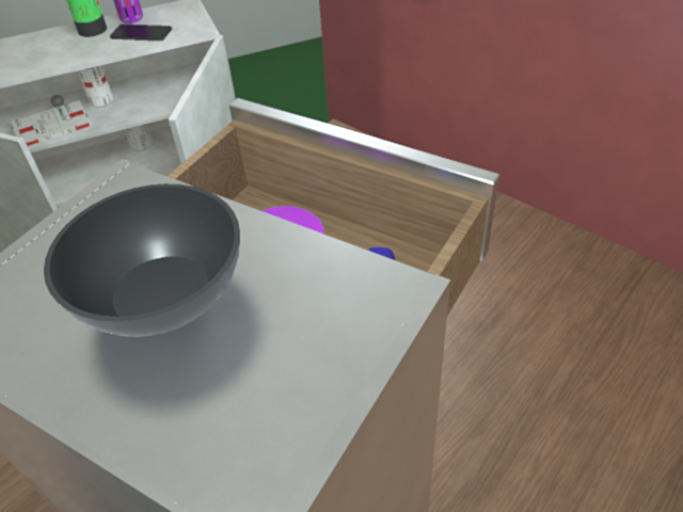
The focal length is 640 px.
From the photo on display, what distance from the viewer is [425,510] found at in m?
0.573

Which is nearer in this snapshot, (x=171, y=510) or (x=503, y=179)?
(x=171, y=510)

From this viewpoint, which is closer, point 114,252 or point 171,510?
point 171,510

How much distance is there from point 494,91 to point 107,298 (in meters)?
0.667

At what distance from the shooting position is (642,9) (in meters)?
0.688

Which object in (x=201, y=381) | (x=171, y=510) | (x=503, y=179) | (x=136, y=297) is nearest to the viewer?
(x=171, y=510)

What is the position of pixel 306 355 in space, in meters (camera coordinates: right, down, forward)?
(-0.018, 0.052, 0.335)

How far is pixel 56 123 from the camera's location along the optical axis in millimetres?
1727

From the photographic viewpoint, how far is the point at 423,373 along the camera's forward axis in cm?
38.4

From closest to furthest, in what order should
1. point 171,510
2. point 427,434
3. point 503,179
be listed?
point 171,510 → point 427,434 → point 503,179

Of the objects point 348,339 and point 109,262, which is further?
point 109,262

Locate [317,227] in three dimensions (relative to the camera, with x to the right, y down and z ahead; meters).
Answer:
(-0.019, -0.022, 0.503)

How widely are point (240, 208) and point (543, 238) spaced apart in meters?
0.599

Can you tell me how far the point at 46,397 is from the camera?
32.6 cm

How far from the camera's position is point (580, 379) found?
0.743 metres

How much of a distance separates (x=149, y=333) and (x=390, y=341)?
0.403 feet

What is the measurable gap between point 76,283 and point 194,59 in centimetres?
171.6

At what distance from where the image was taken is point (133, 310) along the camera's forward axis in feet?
1.174

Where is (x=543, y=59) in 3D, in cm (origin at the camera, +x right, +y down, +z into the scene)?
(25.2, -24.5, 80.1)

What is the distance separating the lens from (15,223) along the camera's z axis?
160.6 cm

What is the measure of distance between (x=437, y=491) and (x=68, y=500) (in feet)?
1.209

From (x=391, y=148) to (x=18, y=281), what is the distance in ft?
0.867

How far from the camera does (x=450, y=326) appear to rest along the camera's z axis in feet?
2.645
